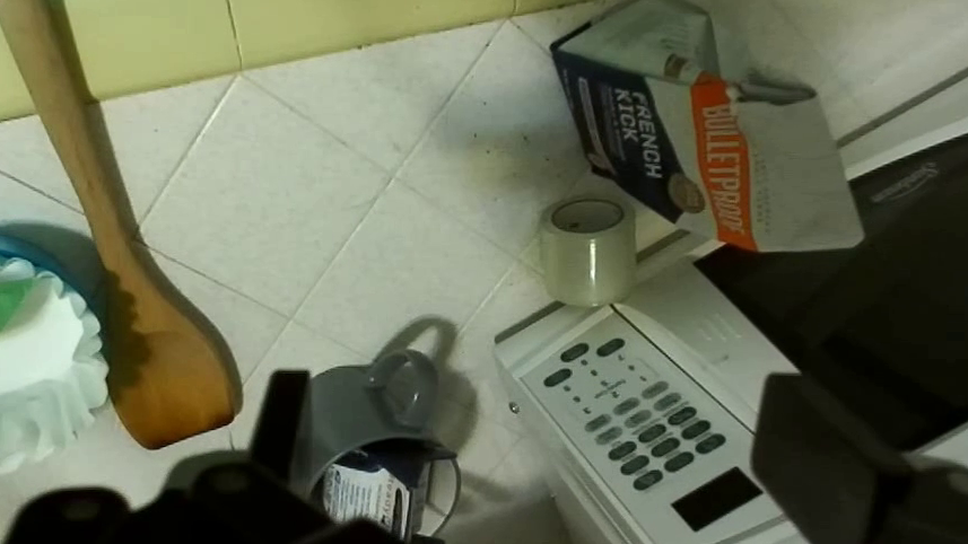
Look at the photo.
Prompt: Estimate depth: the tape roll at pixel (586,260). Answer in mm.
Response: Approximately 504 mm

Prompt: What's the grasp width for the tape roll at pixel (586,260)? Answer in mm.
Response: Approximately 58 mm

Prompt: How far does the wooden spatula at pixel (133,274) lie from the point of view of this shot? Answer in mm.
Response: Approximately 454 mm

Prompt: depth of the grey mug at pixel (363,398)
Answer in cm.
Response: Approximately 50.1 cm

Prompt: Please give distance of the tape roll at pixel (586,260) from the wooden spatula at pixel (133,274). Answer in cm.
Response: Approximately 26.6 cm

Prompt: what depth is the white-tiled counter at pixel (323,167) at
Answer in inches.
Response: Approximately 18.4 in

